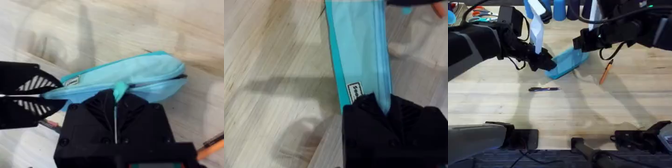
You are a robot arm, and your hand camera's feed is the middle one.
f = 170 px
camera range to the bag at (358, 51) ... 199 mm
lens-to-small white tag at (355, 91) distance ... 201 mm
point (379, 132) depth ... 132 mm
lens-to-point (243, 85) distance ... 242 mm
point (412, 84) range from camera ... 280 mm
point (253, 29) camera depth ... 252 mm
lens-to-point (290, 103) distance ... 248 mm
point (296, 23) distance from lens ... 263 mm
